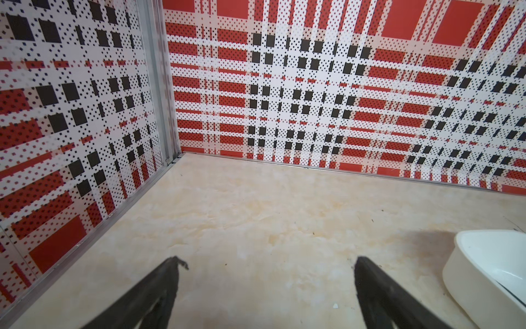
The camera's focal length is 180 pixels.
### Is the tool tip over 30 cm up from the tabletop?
No.

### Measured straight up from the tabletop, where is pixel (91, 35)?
Its height is 25.5 cm.

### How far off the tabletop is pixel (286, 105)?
It's 14.7 cm up.

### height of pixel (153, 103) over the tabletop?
Its height is 13.8 cm.

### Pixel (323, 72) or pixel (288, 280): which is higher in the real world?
It's pixel (323, 72).

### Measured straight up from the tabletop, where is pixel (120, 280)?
Its height is 0.0 cm.

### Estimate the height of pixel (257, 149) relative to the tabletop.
Its height is 2.4 cm.

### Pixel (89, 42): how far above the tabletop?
It's 24.7 cm up.

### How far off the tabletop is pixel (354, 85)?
It's 20.7 cm up.

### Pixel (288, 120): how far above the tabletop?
Its height is 11.2 cm.

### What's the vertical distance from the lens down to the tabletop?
The camera is at 23.2 cm.

